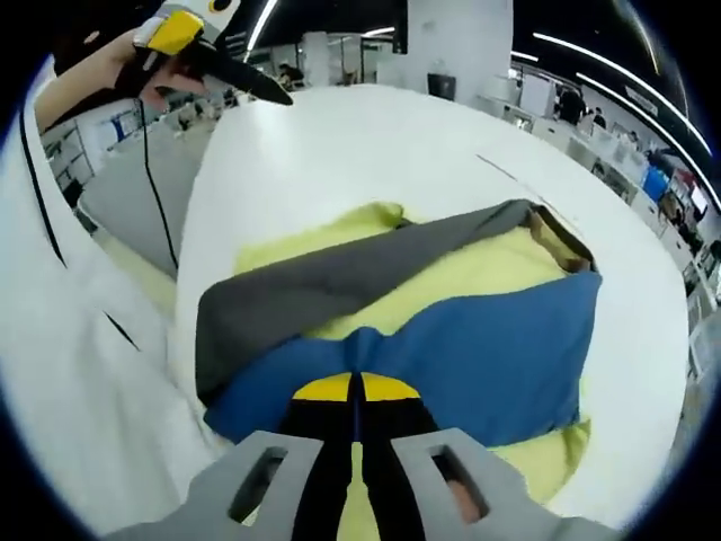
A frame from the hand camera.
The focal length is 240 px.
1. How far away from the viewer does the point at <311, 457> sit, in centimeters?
About 5.0 cm
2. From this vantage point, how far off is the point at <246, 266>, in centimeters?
About 22.5 cm
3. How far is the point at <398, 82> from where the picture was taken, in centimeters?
About 171.7 cm
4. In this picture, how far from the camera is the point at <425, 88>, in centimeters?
About 180.4 cm
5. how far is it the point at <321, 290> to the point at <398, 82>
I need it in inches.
About 93.9 in
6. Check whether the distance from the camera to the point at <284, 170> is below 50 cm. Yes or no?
Yes
